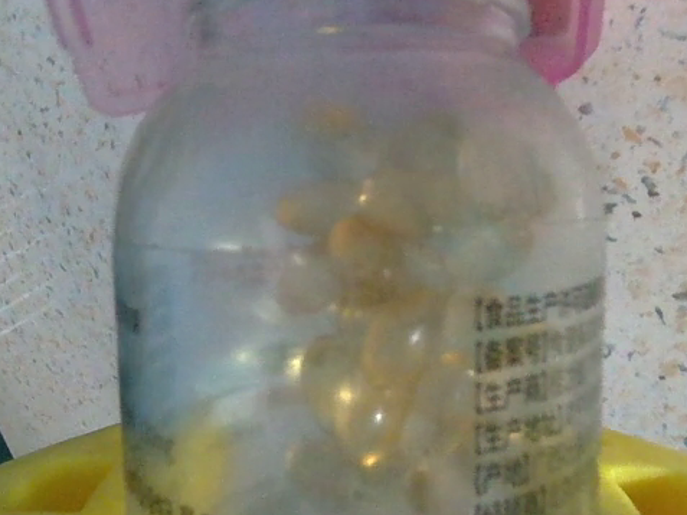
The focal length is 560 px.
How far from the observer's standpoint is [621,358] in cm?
11.5

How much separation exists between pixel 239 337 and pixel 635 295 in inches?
3.45

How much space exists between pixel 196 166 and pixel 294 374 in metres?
0.020

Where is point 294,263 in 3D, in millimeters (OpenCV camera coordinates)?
(-4, 0, 47)

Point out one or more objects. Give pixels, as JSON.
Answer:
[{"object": "clear bottle", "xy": [357, 321]}]

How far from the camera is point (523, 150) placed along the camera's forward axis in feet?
0.173

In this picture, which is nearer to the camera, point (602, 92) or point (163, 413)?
point (163, 413)

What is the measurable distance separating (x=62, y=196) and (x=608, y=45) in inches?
7.62

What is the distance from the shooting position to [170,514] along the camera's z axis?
0.050 m

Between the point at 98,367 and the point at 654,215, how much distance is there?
252mm

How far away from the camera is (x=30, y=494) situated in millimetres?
67

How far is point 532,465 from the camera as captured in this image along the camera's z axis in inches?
1.94

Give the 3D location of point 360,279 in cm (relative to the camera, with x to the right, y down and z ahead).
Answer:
(0.1, 0.2, 4.7)

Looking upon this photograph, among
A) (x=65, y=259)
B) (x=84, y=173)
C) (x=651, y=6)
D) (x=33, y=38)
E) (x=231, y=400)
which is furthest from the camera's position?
(x=65, y=259)

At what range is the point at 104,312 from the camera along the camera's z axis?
23.8 centimetres

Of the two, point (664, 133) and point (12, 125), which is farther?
point (12, 125)

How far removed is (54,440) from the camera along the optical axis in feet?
1.225

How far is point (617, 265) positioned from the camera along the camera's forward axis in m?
0.105
